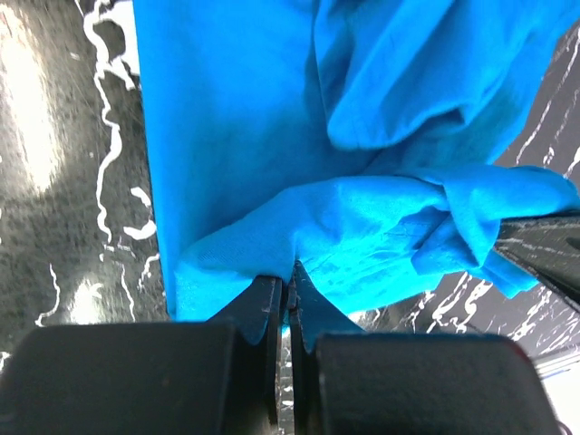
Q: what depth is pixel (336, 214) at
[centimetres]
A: Around 13.7 cm
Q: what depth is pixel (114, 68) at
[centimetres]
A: Around 13.3 cm
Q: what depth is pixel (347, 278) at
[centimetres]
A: Around 19.5 cm
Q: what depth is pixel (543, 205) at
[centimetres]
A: Around 14.6 cm
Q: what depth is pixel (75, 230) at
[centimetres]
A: Around 16.6 cm
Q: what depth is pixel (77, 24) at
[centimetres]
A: Around 12.1 cm
